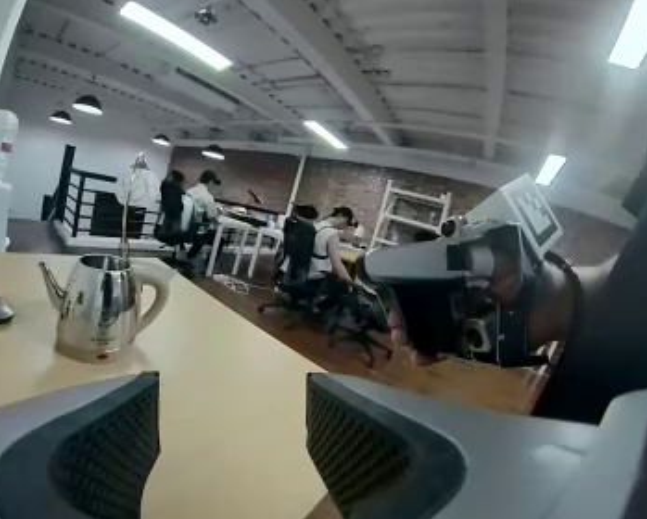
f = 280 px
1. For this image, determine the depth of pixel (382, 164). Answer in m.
That's 4.869 m.
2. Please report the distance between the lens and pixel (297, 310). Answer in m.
Approximately 3.225 m.
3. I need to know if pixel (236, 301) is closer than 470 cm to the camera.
Yep.
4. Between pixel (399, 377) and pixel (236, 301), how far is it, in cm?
Straight line: 178.8 cm.
